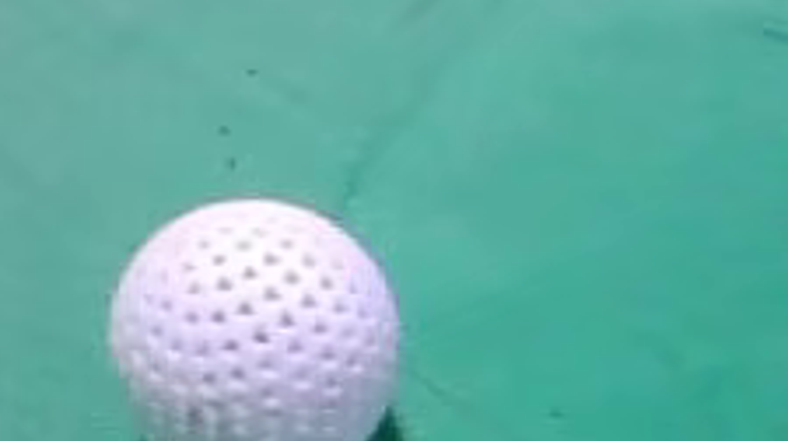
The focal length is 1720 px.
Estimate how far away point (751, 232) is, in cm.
27.1
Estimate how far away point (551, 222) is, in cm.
27.0
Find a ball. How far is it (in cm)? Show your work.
Location: (253, 316)
Edge pixels: (110, 346), (397, 346)
Span in the image = 397 - 110 = 287 px
Physical span ≈ 3.8 cm
Depth = focal length · physical span / span in the image = 1720 · 3.8 / 287 = 22.8 cm
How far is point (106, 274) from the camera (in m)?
0.265
